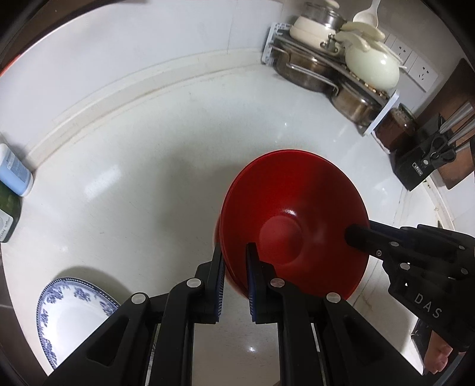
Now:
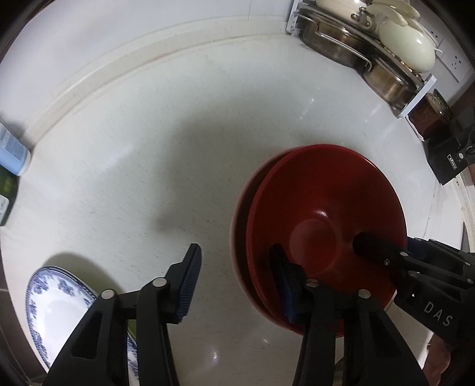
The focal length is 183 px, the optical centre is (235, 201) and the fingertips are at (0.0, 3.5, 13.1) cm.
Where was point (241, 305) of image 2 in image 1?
[230, 308]
